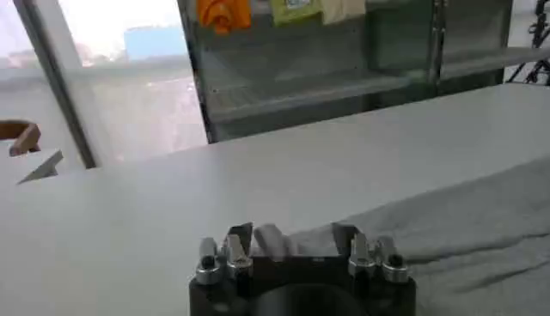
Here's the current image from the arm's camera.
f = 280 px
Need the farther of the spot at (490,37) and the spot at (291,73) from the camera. the spot at (490,37)
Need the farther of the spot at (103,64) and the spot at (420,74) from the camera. the spot at (103,64)
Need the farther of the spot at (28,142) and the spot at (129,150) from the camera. the spot at (129,150)
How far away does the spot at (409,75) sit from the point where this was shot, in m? 1.30 metres
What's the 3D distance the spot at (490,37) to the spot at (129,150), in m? 2.32 metres
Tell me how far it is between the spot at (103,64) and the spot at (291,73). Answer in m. 0.99 metres
